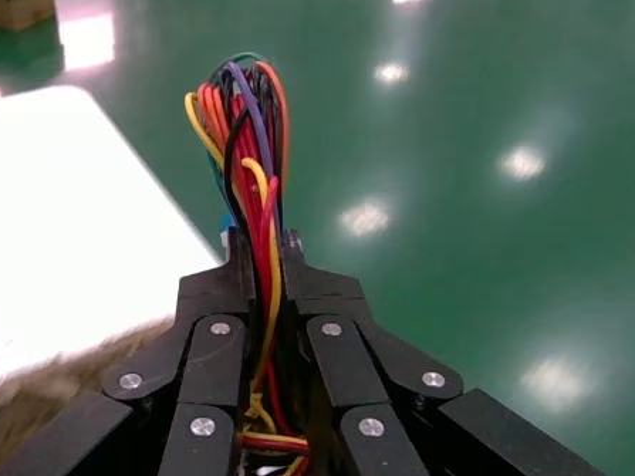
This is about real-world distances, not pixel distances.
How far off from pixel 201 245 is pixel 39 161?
263 mm

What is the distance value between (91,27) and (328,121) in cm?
122.5

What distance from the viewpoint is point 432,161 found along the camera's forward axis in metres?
2.020

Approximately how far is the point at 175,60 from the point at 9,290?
6.623ft

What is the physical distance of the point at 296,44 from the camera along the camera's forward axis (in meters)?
2.565

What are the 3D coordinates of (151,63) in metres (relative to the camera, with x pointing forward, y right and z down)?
(2.396, -0.661, -0.695)

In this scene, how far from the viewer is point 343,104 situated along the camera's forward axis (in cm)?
224.6

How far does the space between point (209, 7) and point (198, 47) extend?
399 mm

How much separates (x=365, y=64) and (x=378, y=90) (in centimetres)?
20.2

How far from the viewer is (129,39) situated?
2548mm

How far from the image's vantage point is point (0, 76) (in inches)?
87.76

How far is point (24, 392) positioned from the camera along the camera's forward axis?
19.8 cm

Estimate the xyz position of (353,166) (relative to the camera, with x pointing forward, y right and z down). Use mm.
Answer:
(1973, 103, -221)

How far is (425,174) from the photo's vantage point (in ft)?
6.455

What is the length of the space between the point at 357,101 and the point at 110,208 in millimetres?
1666

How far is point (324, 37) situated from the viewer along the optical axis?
262.4 centimetres

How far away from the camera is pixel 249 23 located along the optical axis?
2.715 metres

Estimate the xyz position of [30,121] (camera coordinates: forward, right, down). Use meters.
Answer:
(0.817, -0.400, -0.164)
